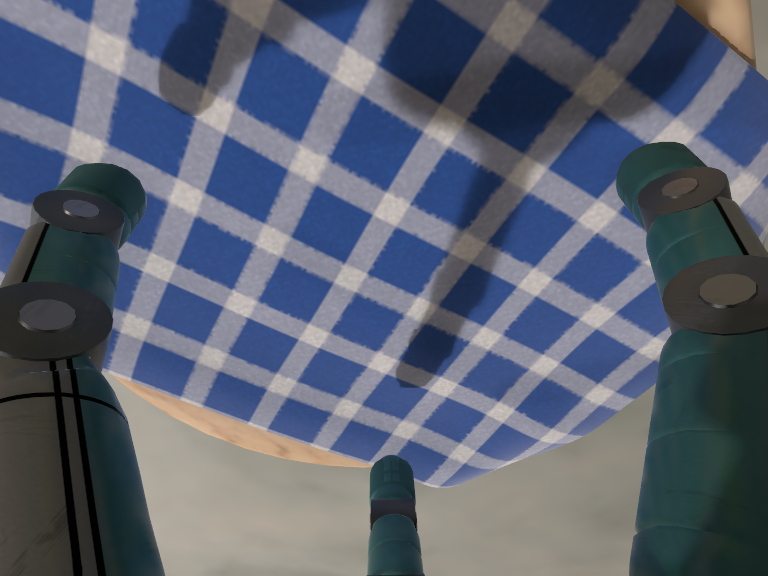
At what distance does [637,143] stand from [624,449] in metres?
0.995

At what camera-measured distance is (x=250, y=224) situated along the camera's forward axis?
0.160 m

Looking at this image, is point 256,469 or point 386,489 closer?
point 386,489

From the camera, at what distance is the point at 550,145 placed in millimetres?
146

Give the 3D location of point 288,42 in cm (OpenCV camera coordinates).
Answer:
(-2.9, -7.5, 12.9)

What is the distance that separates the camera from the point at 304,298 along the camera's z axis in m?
0.177

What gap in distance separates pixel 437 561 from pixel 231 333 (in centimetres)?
126.0

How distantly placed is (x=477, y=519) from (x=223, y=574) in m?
0.741

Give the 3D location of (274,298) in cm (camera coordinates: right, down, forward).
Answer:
(-4.6, 0.4, 17.7)

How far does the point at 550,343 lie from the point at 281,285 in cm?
12.2

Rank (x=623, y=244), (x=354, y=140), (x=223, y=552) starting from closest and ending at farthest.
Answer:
1. (x=354, y=140)
2. (x=623, y=244)
3. (x=223, y=552)

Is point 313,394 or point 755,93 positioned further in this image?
point 313,394

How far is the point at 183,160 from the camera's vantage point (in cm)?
14.7

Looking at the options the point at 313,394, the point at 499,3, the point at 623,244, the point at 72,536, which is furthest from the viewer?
the point at 313,394

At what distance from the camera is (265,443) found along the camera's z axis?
0.231 m

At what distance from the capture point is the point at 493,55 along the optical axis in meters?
0.131

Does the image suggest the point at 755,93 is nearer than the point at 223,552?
Yes

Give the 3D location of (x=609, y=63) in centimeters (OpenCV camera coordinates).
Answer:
(6.9, -6.9, 13.0)

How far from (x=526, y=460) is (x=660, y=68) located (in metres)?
0.968

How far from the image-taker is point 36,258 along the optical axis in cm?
7.5

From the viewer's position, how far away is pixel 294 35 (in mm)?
128

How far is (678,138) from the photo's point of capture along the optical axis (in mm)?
143

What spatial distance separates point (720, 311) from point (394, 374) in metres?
0.149
